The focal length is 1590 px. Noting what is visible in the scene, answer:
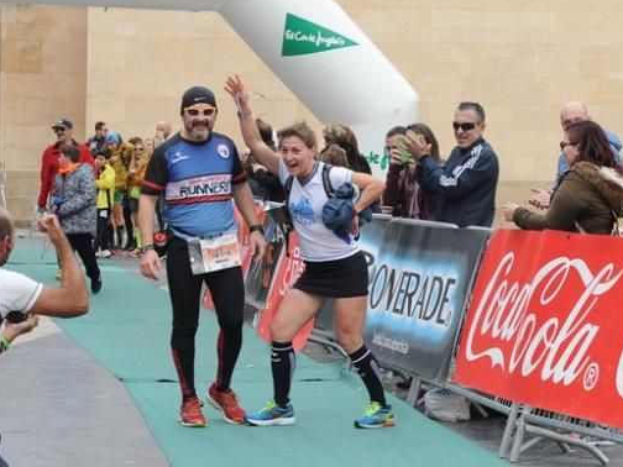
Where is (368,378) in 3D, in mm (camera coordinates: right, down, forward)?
(339, 857, 9416)

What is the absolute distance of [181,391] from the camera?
1009cm

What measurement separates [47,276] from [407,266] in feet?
30.7

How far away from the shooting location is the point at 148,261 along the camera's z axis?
9.04 metres

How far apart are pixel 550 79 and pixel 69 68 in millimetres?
9480

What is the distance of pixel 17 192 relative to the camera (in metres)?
30.6

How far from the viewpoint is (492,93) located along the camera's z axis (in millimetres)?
29780

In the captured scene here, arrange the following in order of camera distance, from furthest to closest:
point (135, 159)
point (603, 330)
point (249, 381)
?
point (135, 159), point (249, 381), point (603, 330)

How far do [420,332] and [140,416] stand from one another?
187 cm

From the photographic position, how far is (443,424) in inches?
379

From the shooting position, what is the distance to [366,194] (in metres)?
9.42

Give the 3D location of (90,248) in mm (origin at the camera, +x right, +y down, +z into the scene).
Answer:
(-2369, 165, 17205)

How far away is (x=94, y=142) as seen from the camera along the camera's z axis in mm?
25495

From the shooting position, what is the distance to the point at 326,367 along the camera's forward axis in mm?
12310

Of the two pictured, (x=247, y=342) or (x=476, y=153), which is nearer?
(x=476, y=153)

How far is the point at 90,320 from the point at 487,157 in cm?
602

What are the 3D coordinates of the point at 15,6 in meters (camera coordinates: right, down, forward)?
(-5.83, -4.47, 31.50)

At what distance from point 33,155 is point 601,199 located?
24037 mm

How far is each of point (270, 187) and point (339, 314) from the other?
4.63 m

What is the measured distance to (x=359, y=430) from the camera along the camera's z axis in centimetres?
927

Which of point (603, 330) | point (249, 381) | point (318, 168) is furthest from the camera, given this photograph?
point (249, 381)

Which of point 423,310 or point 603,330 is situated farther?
point 423,310
